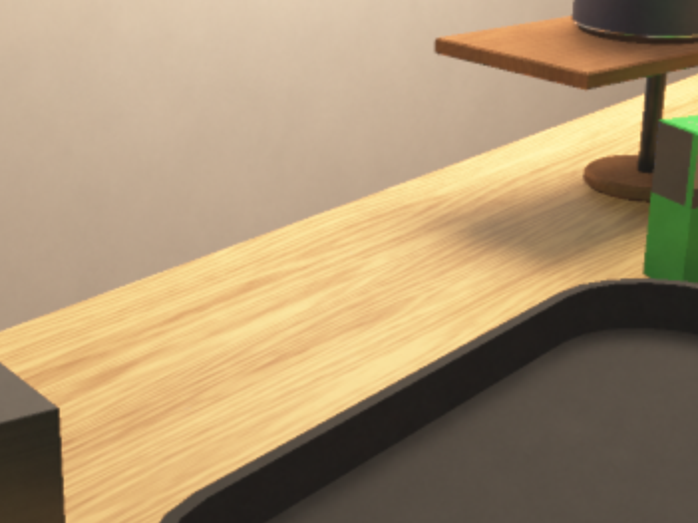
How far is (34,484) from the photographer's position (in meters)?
0.424

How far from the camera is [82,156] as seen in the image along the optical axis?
40.16 inches

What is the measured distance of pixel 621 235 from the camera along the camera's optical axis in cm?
72.0

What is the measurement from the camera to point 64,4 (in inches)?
38.51

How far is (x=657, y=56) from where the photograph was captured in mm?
703

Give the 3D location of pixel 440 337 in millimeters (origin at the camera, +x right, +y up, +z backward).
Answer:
(36, -30, -595)

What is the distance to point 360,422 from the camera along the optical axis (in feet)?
1.568

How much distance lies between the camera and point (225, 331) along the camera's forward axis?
0.595 metres

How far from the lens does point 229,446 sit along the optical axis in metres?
0.500

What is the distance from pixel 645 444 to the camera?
50.3 cm
